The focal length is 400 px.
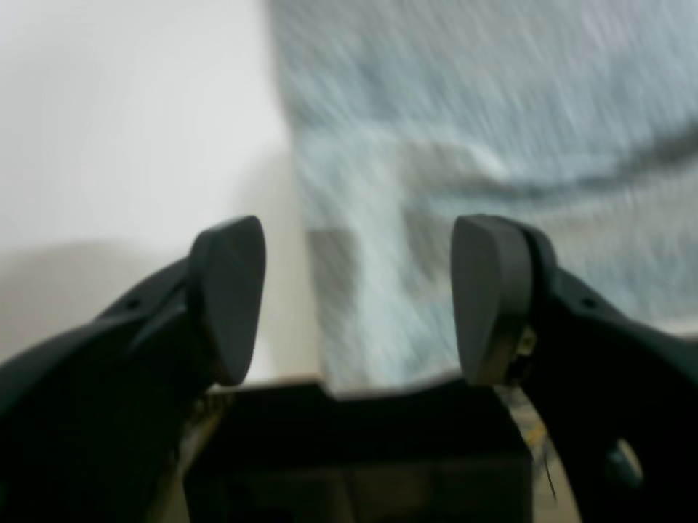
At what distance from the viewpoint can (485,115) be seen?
0.139 metres

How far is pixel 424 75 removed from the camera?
13.7 centimetres

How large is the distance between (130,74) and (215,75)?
33 mm

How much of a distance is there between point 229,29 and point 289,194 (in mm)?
60

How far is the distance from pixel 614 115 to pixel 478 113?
0.165ft

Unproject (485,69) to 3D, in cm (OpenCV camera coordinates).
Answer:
(4.8, -6.7, 13.6)

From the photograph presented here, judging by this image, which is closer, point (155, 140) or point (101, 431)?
point (101, 431)

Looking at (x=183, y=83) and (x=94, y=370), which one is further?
(x=183, y=83)

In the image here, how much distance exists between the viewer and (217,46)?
141 mm

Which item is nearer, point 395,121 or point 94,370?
point 94,370

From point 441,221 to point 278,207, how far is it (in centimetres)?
6.2

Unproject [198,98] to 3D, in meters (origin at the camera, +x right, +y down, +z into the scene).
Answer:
(-0.053, -0.058, 0.144)

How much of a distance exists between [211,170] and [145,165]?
2.6 cm

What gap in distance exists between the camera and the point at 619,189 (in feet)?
0.469

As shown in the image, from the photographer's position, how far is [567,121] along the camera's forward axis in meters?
0.139

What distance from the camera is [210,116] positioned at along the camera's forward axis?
0.144 meters

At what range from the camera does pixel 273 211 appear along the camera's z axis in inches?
5.85

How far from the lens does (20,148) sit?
0.160 m

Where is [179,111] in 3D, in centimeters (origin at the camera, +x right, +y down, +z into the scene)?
(-6.1, -5.4, 14.6)

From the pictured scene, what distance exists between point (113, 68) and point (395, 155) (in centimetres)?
10.7

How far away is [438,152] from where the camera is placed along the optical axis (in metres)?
0.142
